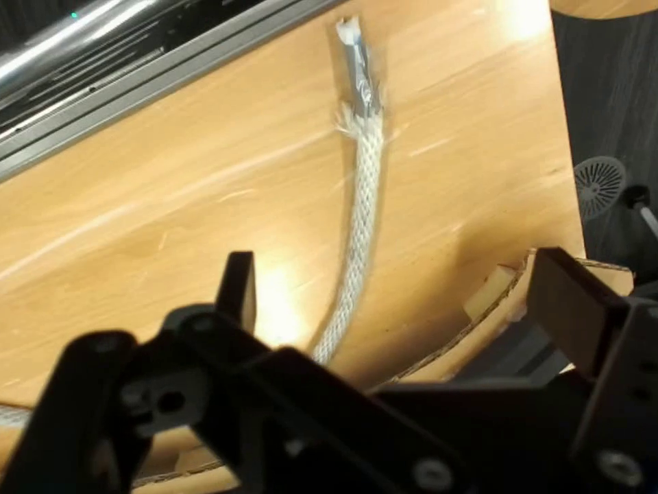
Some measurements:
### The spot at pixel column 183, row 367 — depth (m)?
I'd say 0.108m.

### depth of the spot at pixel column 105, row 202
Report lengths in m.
Estimated at 0.367m.

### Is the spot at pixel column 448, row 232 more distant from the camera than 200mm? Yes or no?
yes

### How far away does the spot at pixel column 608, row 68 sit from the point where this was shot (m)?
1.399m, roughly.

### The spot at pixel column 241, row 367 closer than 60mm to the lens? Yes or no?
no

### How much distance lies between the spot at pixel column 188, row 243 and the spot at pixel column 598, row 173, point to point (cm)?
Best guess: 154.8cm.

